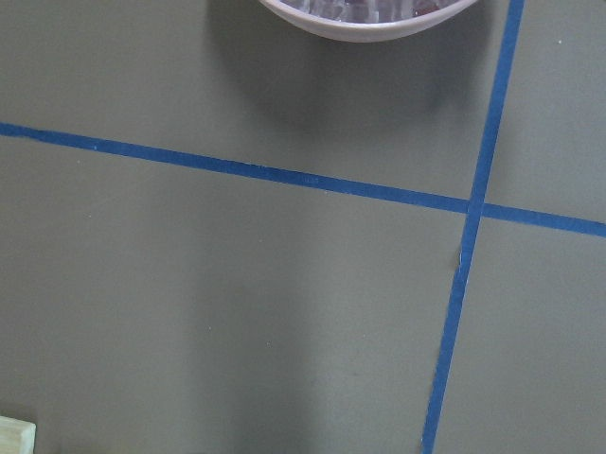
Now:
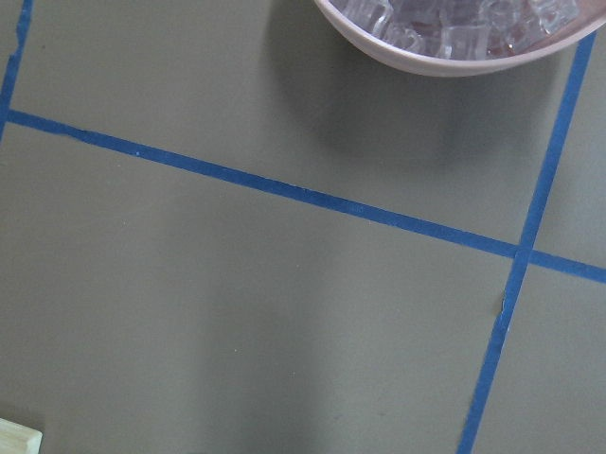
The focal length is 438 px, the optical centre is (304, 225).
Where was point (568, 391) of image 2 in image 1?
[530, 334]
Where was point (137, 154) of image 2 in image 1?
[95, 148]
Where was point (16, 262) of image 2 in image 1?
out of view
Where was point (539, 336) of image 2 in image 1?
[497, 285]
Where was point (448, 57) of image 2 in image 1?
[376, 21]
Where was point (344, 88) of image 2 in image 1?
[287, 63]
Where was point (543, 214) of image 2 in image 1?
[490, 167]
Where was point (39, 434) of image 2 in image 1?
[32, 426]
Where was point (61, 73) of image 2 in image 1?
[12, 76]
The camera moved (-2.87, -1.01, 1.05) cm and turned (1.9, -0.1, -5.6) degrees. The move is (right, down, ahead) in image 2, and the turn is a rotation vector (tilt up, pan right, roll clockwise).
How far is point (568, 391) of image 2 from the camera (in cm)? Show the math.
Same point in image 1: (530, 334)
Lens distortion: small
With the camera's turn undone = (530, 334) rotated by (-1.9, 0.1, 5.6) degrees = (521, 372)
Shift in x = 521 - 568 = -47 px
Pixels from centre = 521 - 304 = 217 px
Depth = (focal length * move right - pixels from centre * move ahead) / shift = (438 * (-2.87) - 217 * 1.05) / (-47) = (-1257.06 - 227.85) / (-47) = -1484.91 / (-47) = 31.6 cm
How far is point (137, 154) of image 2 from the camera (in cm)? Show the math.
Same point in image 1: (95, 148)
Lens distortion: small
With the camera's turn undone = (95, 148) rotated by (-1.9, 0.1, 5.6) degrees = (105, 143)
Shift in x = 105 - 137 = -32 px
Pixels from centre = 105 - 304 = -199 px
Depth = (focal length * move right - pixels from centre * move ahead) / shift = (438 * (-2.87) - (-199) * 1.05) / (-32) = (-1257.06 - (-208.95)) / (-32) = -1048.11 / (-32) = 32.8 cm
